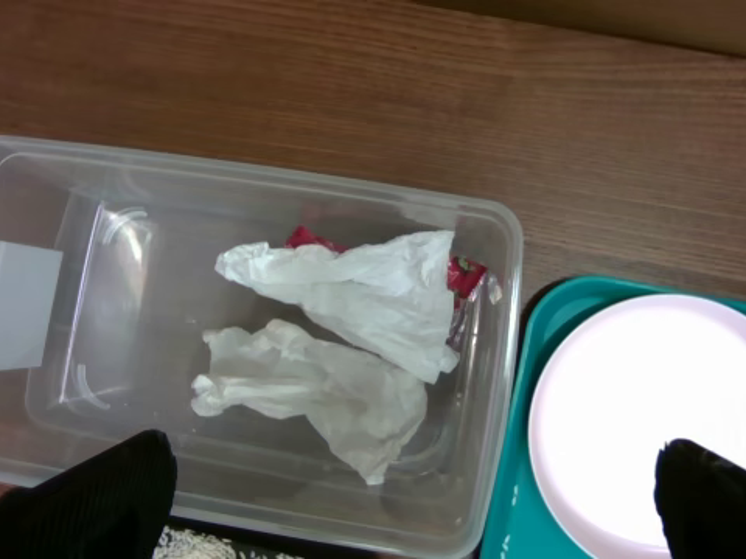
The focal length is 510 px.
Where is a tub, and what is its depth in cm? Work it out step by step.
Position in the image: (13, 185)
Edge pixels: (189, 517), (244, 164)
Size in the image = √((244 - 189)² + (517 - 164)²) = 357 px
True size ≈ 22.6 cm
Distance = focal length × true size / size in the image = 510 × 22.6 / 357 = 32.3 cm
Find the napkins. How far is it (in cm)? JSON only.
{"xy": [370, 295], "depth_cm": 31.9}
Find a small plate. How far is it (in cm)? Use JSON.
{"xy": [665, 420], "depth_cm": 34.3}
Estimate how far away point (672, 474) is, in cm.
9.1
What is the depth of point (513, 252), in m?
0.263
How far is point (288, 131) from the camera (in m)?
0.384
